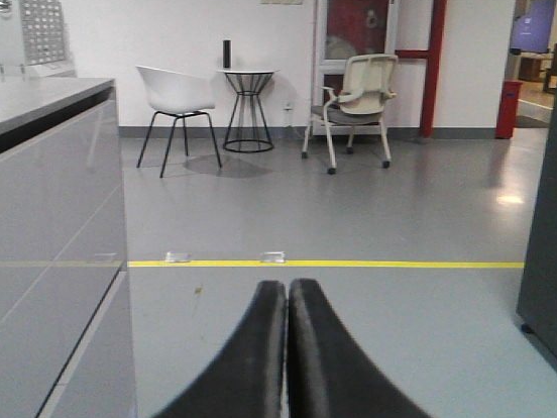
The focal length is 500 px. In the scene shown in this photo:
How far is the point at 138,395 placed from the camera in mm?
1521

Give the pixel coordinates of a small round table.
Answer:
[247,107]

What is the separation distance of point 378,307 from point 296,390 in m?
2.012

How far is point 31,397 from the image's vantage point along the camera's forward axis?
714mm

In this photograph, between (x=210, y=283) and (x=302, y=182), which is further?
(x=302, y=182)

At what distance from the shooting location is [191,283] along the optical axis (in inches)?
86.07

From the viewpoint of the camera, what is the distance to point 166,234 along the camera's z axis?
269.5 cm

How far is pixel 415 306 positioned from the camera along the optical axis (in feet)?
6.734

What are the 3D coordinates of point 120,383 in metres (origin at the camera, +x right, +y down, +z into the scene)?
(-0.372, 0.409, 1.192)

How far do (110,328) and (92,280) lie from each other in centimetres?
18.0

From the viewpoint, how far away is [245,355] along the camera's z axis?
0.084 meters

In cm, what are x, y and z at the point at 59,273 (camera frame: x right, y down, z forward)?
(-35.4, 10.3, 80.4)

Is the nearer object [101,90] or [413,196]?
[101,90]

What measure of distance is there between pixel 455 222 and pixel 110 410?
2.334 meters

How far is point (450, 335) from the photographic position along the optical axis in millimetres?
1871

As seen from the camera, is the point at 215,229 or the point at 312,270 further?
the point at 215,229

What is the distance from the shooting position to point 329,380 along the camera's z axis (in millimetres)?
78

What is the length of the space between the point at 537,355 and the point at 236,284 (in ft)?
3.774
